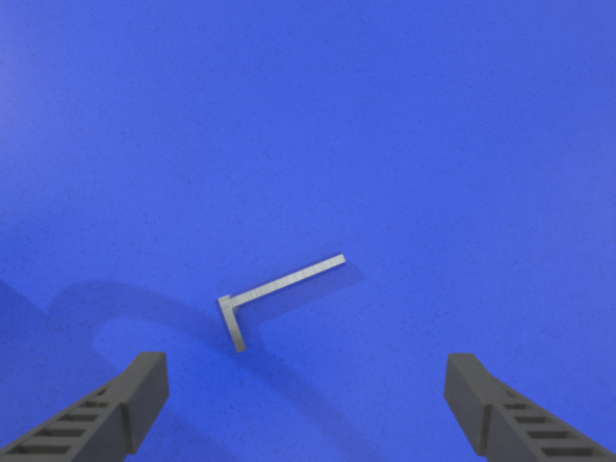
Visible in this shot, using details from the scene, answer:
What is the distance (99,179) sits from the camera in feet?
0.523

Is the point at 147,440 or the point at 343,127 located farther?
the point at 343,127

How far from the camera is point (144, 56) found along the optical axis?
176mm

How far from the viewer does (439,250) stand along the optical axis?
7.29 inches

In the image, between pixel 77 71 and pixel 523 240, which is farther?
pixel 523 240

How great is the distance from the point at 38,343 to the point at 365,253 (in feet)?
0.483

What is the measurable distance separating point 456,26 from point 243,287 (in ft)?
0.683

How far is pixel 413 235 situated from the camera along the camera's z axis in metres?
0.184

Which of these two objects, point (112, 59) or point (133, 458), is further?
point (112, 59)

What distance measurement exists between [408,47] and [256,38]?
91 mm

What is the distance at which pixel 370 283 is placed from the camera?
0.174 metres

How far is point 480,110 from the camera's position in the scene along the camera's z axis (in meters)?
0.210

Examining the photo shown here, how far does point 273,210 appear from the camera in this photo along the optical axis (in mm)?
172

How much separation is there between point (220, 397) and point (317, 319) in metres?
0.054

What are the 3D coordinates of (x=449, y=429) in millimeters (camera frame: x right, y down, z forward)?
(68, 95, 166)

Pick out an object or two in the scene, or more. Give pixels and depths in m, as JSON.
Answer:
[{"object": "hex key", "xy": [267, 291], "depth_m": 0.157}]

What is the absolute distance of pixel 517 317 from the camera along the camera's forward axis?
0.610 ft

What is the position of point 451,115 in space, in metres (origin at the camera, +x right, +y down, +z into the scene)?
(0.085, -0.069, 0.205)
